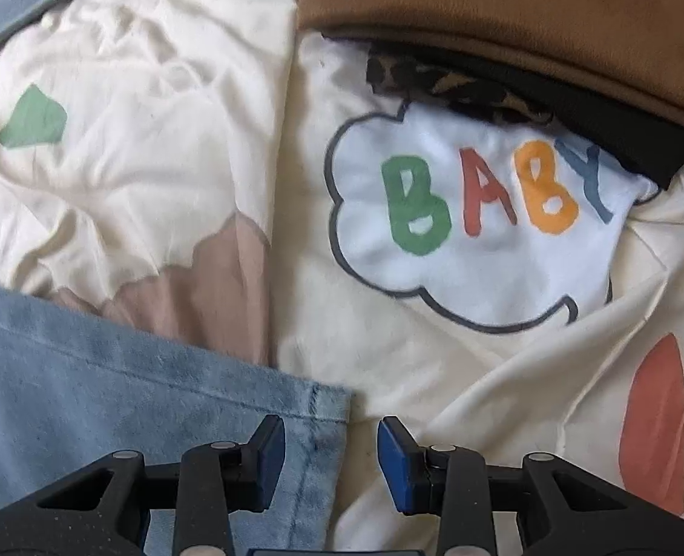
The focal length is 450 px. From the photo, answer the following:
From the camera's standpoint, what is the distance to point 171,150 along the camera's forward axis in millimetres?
223

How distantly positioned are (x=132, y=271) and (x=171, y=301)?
0.094 ft

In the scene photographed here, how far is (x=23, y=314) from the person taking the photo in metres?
0.21

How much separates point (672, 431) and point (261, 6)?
33.0 cm

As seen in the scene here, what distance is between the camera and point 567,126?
0.20 m

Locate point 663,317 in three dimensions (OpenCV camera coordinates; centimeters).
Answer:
(15.5, 1.5, 17.8)

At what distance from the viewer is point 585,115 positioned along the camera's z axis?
188mm

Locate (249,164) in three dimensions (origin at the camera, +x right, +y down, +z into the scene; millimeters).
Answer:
(-43, -54, 205)

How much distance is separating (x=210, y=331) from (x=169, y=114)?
125mm

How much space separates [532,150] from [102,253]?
227 mm

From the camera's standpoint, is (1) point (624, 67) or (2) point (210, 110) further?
(2) point (210, 110)

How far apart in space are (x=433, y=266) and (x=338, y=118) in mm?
86

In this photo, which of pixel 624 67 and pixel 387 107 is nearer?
pixel 624 67

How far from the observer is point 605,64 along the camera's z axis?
166 millimetres

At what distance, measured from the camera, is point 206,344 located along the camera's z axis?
0.20 m

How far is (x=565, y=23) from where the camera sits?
0.16 m

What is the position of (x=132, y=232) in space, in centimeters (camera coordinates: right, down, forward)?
(-10.8, -2.5, 21.7)

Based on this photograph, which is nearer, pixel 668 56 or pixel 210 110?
pixel 668 56

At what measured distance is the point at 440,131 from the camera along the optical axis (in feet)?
0.70

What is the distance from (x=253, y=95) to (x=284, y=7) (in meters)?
0.07

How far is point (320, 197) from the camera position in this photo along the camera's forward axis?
0.22 meters
